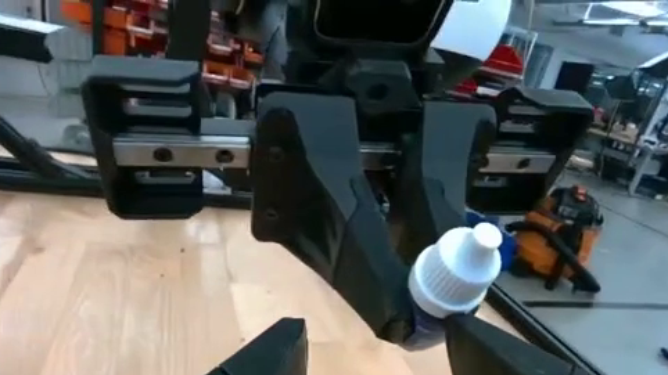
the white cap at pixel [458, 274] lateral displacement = right: 1.5 centimeters
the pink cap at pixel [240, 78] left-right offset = not found
